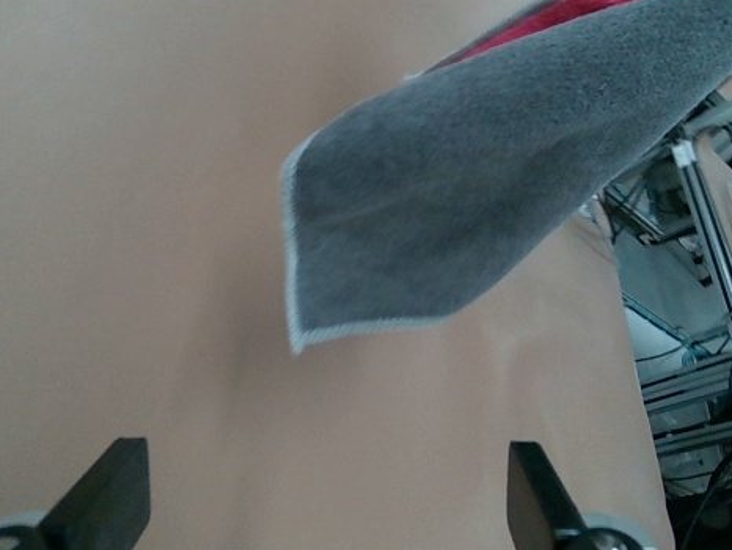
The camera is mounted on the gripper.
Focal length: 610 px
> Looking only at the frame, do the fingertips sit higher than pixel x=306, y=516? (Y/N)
Y
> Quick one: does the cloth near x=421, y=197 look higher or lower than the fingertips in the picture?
higher
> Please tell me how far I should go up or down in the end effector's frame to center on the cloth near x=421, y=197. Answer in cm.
up by 6.1
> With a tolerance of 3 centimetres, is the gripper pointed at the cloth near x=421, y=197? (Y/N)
N
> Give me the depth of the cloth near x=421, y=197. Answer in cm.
31.1
